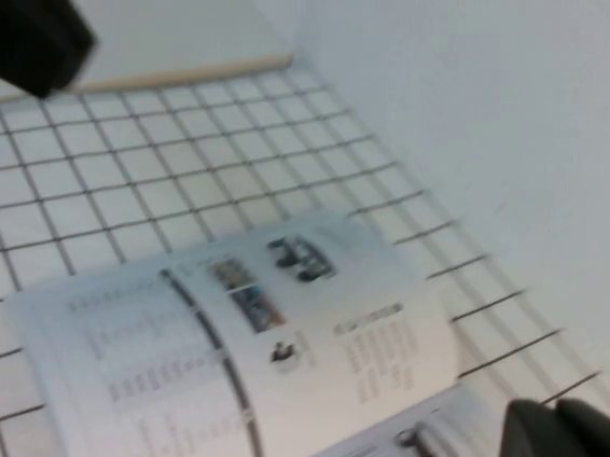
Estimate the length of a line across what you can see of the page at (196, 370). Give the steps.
Real size ≈ 28.1 cm
Endpoints: (57, 422), (423, 287)
Size in pixels = √((423 - 57)² + (422 - 287)²) = 390 px
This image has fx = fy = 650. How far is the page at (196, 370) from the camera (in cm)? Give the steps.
Distance = focal length · real size / size in pixels = 650 · 28.1 / 390 = 46.8 cm
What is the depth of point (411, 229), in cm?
62.5
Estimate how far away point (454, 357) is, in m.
0.516
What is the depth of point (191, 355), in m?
0.430
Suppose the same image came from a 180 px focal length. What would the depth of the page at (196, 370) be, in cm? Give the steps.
Distance = focal length · real size / size in pixels = 180 · 28.1 / 390 = 13.0 cm
